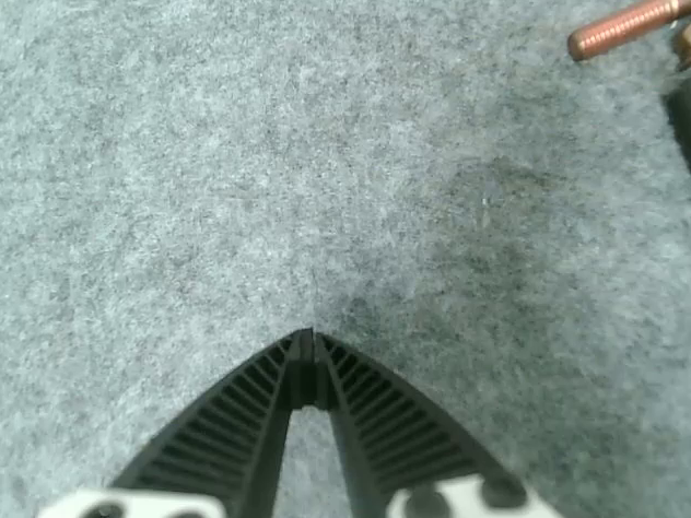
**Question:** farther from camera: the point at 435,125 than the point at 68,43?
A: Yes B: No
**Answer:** B: No

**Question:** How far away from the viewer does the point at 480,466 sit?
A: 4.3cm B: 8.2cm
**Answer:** B: 8.2cm

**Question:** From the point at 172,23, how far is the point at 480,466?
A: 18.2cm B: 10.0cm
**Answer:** A: 18.2cm

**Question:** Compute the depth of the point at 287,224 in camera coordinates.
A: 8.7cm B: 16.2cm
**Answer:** B: 16.2cm

